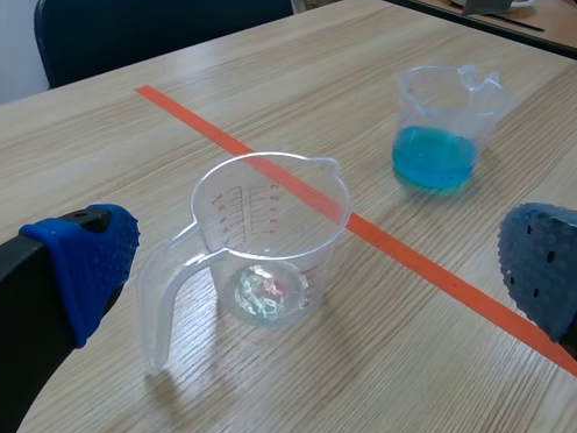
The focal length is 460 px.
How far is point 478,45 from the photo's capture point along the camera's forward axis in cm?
70.3

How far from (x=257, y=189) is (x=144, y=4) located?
1.616 ft

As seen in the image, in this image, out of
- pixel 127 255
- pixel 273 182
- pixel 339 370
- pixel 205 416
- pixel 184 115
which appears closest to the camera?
pixel 127 255

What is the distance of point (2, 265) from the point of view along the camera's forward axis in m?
0.07

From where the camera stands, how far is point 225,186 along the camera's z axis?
0.30 metres

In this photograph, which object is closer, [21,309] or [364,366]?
[21,309]

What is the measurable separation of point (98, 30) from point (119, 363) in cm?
50.8

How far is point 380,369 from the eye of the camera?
0.29 meters

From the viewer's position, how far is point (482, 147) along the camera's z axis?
0.40 meters

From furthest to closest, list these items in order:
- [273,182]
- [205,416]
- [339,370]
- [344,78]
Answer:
[344,78], [273,182], [339,370], [205,416]

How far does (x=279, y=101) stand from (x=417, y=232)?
0.24 m

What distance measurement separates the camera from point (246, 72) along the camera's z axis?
0.59 meters

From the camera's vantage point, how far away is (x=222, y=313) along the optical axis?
0.31m

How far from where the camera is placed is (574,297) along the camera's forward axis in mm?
82

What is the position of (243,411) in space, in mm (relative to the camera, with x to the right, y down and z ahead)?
(-26, 111, 262)

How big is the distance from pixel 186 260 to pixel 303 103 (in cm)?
32.7

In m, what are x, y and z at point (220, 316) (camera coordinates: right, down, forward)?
(-0.046, 0.067, 0.309)

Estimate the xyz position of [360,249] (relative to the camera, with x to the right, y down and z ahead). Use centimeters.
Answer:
(5.6, 2.6, 36.2)

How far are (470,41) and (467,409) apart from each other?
0.62 m

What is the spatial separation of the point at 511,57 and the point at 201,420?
668 millimetres

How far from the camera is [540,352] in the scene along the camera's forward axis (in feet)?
0.98

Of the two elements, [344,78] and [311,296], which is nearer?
[311,296]

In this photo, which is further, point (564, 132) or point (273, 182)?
point (564, 132)
